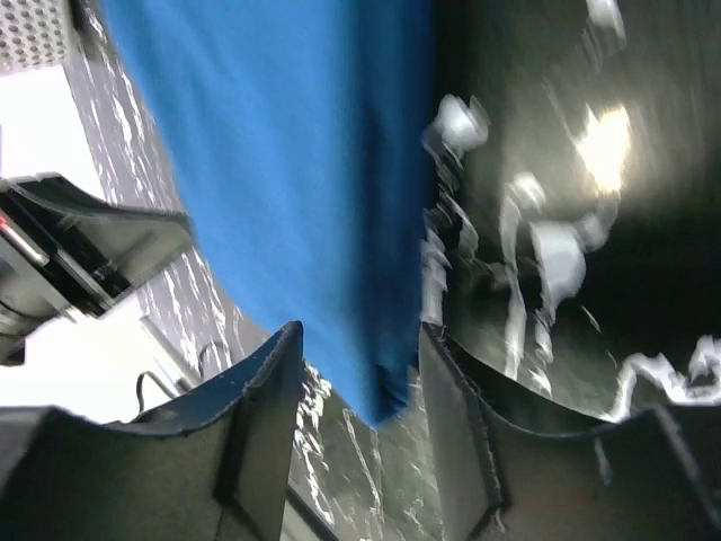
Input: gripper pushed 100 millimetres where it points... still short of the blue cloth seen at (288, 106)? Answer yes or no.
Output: No.
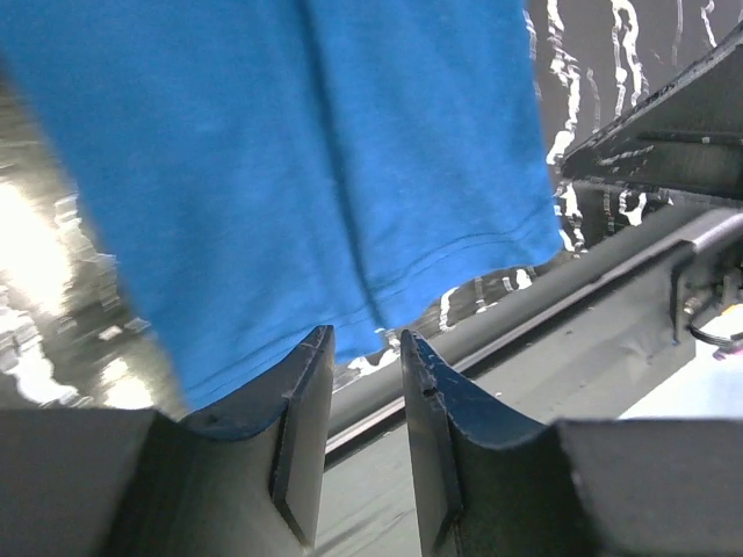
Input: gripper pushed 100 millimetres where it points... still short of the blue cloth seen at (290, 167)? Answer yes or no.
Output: No.
